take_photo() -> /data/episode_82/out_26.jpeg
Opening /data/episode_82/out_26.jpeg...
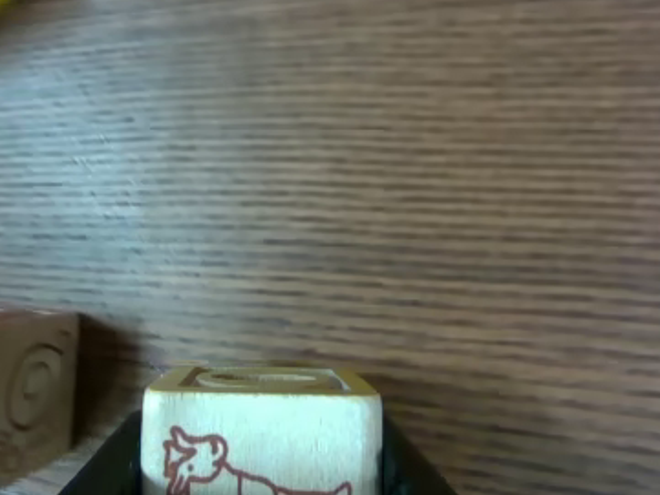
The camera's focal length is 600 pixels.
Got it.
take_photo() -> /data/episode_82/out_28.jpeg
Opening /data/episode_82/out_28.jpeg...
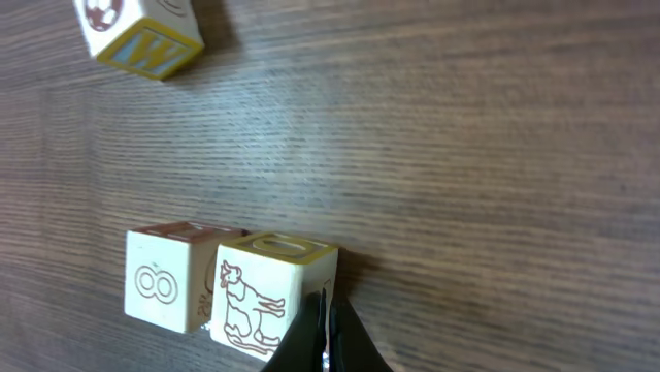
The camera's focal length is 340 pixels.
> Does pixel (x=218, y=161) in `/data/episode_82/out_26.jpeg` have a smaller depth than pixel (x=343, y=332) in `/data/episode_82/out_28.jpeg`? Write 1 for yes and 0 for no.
0
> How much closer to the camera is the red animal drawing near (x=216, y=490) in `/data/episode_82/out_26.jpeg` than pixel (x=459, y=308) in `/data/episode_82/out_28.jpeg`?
3.0 centimeters
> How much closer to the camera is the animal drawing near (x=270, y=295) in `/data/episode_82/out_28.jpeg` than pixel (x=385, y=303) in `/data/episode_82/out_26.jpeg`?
2.2 centimeters
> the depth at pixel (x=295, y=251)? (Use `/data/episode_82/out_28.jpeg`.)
10.3 centimeters
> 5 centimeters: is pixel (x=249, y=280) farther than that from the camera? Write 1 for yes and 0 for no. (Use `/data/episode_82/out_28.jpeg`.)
1
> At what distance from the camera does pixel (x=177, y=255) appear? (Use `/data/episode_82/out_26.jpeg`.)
11.9 centimeters
